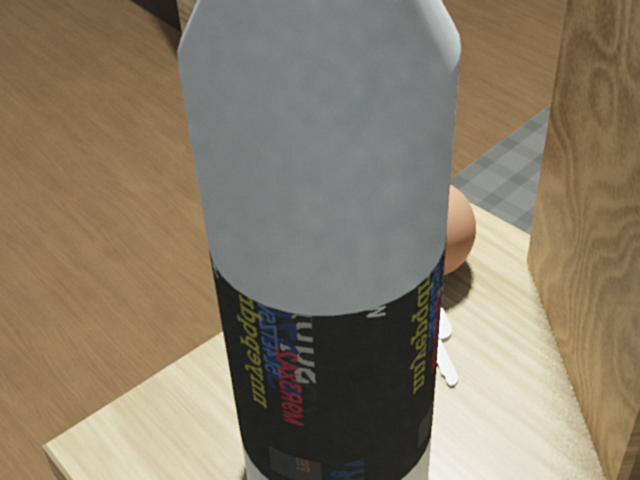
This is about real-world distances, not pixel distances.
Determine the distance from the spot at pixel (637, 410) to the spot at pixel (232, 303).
181 millimetres

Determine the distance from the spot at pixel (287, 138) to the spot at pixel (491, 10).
2013 millimetres

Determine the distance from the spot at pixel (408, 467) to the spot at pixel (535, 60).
1731 millimetres

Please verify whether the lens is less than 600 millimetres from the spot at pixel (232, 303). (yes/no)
Yes

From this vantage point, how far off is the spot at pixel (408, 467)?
388 millimetres

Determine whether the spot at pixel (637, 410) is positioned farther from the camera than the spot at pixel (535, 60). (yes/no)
No

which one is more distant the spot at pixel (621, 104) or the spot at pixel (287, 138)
The spot at pixel (621, 104)

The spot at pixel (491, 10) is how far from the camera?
2159 millimetres

